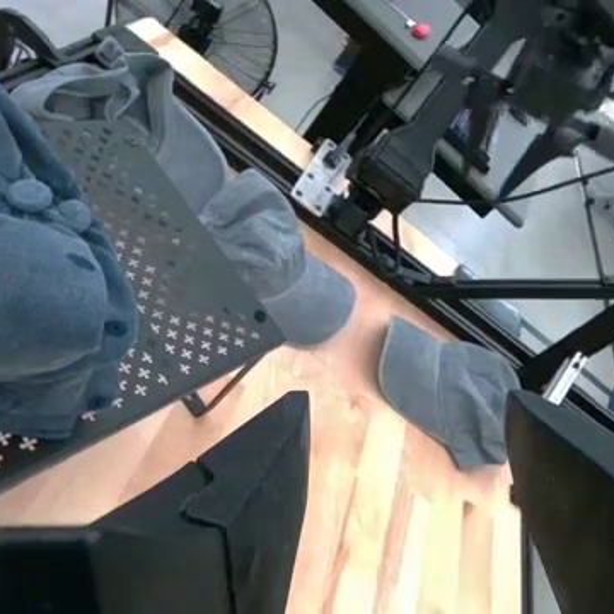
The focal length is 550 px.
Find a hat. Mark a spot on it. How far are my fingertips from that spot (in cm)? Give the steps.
Where the fingertips would meet: pixel (405, 409), depth ≈ 11.0 cm
Hat: pixel (306, 295), depth ≈ 59.0 cm
Ahead = object depth - fingertip depth = 59.0 - 11.0 = 48.0 cm
Right of the fingertips ≈ -6.1 cm
Down from the fingertips ≈ -3.7 cm
Distance = sqrt(ahead^2 + right^2 + down^2) = sqrt(48.0^2 + (-6.1)^2 + (-3.7)^2) = 48.5 cm
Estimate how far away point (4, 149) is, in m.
0.23
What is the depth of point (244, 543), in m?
0.07
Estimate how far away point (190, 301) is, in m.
0.37
